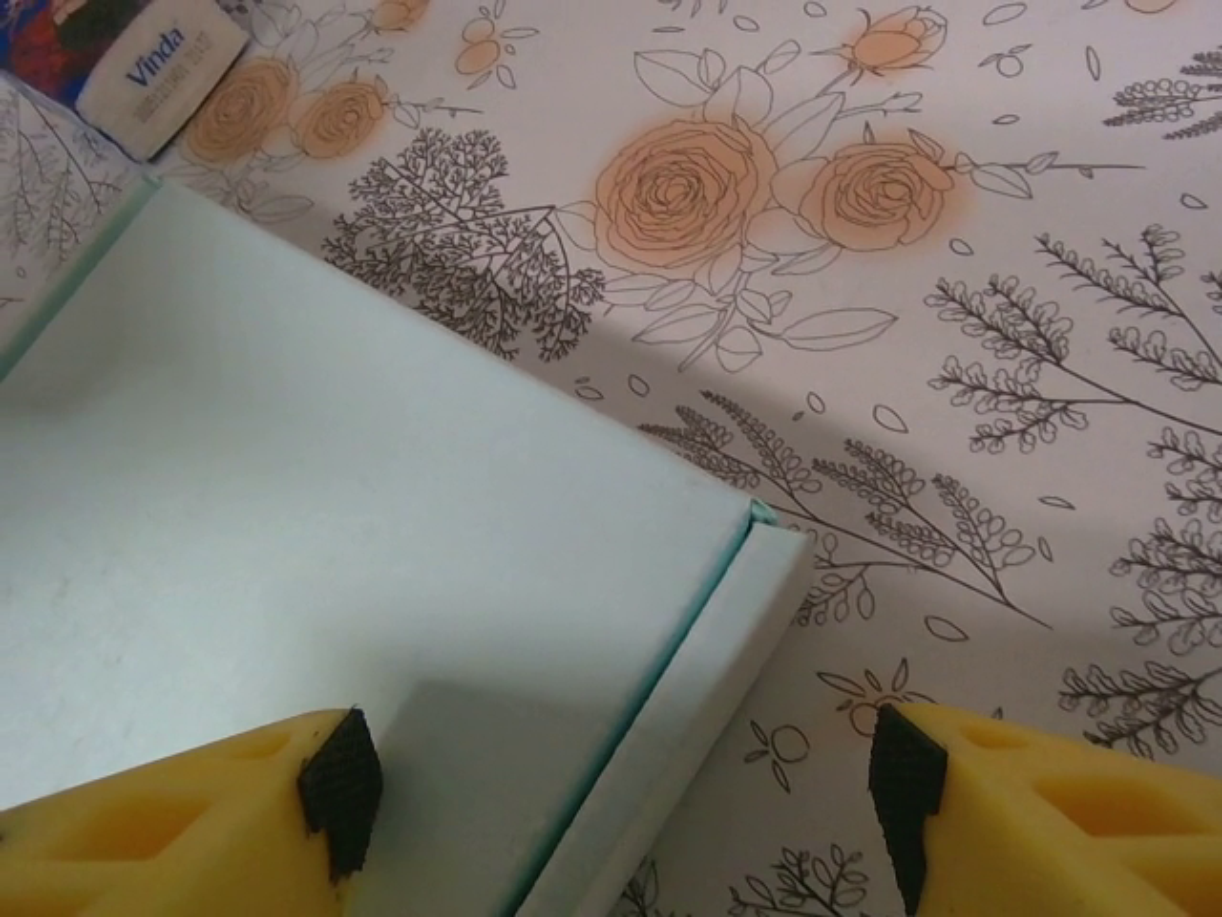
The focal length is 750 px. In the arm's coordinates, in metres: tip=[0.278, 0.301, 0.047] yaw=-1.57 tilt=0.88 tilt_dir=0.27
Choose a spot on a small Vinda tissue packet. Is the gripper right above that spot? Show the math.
Small Vinda tissue packet: at (134, 65)
Going straight down, the gripper lands at: (626, 742)
Offset right in the image ≈ -0.142 m
Offset up in the image ≈ 0.181 m
Image right, in the arm's axes = (cos(yaw), sin(yaw)) = (cos(-1.57), sin(-1.57)) = (0.001, -1.000)
Image up, in the arm's axes = (-sin(yaw), cos(yaw)) = (1.000, 0.001)
Move = offset right * image right + offset up * image up = -0.142 * (0.001, -1.000) + 0.181 * (1.000, 0.001) = (0.181, 0.142) m
Goal = tip + move = (0.278, 0.301) + (0.181, 0.142) = (0.459, 0.443) m
Distance to move = sqrt(0.181^2 + 0.142^2) = 0.230 m
Lined up (within 0.02 m)? 0.230 >= 0.02, so no
